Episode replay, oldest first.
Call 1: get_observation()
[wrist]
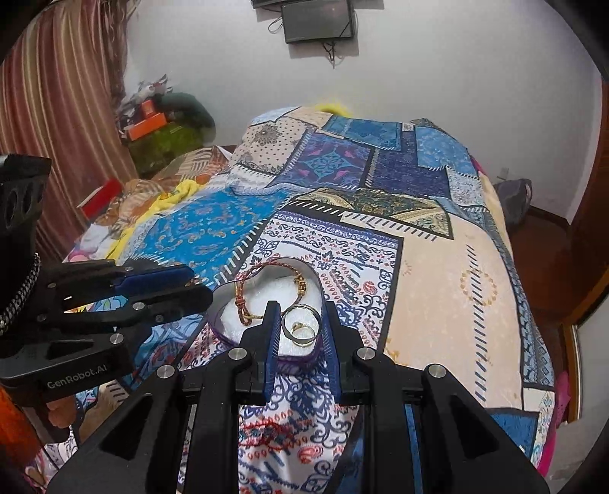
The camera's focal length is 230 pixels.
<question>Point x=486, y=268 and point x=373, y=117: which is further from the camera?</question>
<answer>Point x=373, y=117.</answer>
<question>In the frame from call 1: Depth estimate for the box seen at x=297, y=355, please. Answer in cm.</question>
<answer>Approximately 14.8 cm.</answer>
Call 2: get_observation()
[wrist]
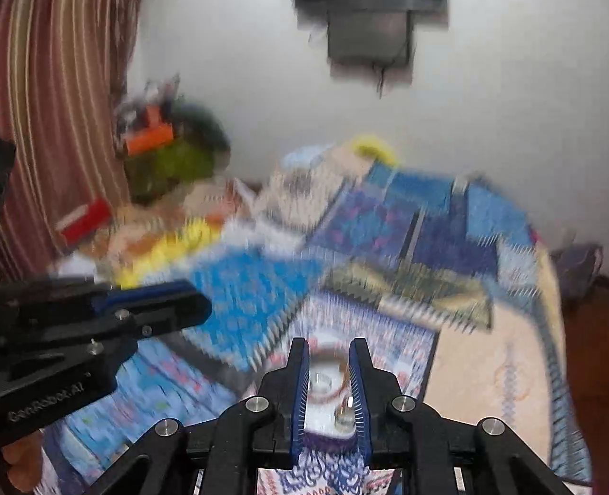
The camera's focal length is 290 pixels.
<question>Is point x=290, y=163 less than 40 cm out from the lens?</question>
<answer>No.</answer>
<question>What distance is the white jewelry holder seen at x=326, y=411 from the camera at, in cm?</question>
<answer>Approximately 22.3 cm.</answer>
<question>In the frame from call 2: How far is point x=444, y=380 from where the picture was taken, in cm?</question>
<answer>Approximately 26.6 cm.</answer>
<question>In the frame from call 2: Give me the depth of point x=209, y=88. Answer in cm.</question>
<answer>Approximately 163.2 cm.</answer>
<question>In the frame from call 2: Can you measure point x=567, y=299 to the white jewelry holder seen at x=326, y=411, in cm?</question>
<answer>Approximately 140.1 cm.</answer>
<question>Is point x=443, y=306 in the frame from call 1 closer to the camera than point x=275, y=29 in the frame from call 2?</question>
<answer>Yes.</answer>
